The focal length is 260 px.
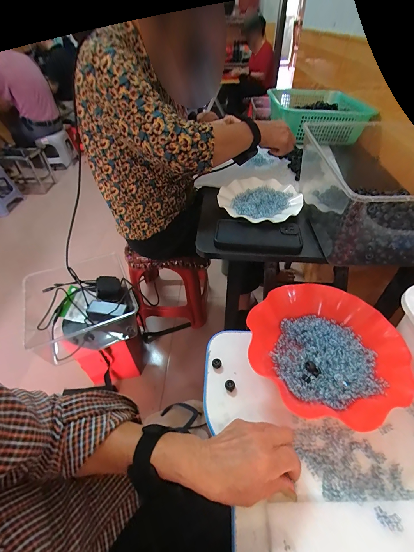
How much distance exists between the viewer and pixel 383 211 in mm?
475

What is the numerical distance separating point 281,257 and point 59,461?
443 mm

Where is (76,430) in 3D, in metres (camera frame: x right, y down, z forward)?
(-0.158, 0.186, 0.312)

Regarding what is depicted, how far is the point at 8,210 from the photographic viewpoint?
219.8 cm

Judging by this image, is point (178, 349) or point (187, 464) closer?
point (187, 464)

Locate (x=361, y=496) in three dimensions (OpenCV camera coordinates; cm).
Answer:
(18.1, 25.9, 30.3)

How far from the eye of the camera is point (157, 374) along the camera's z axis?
3.597 ft

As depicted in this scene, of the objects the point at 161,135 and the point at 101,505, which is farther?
the point at 161,135

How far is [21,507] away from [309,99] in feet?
4.43

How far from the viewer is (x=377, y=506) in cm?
29.5

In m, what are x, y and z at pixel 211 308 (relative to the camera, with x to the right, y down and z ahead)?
(0.023, 0.165, 1.330)

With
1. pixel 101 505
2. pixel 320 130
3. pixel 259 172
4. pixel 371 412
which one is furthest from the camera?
pixel 320 130

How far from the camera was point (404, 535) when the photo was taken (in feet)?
0.91

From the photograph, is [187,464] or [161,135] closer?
[187,464]

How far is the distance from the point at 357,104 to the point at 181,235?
2.275 feet

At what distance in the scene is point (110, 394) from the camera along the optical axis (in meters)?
0.36

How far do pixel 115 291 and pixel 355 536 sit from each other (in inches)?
32.99

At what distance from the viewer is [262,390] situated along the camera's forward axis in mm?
399

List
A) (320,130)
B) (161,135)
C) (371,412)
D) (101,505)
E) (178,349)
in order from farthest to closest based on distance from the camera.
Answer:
(178,349) → (320,130) → (161,135) → (101,505) → (371,412)

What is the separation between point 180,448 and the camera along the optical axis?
1.002 ft

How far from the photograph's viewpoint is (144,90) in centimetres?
52.0

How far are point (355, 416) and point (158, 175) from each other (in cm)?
73.0

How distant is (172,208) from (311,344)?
0.59 metres
